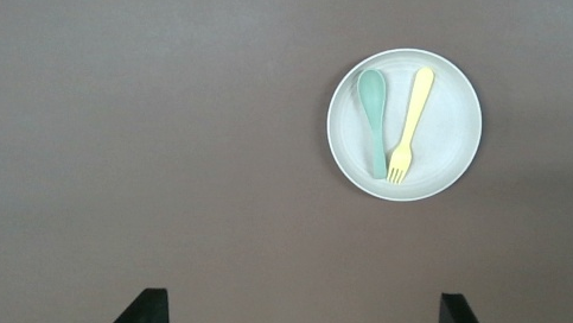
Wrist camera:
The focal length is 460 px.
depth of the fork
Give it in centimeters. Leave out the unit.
61.8
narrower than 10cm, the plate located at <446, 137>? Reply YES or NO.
NO
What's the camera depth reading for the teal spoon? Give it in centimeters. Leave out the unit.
59.6
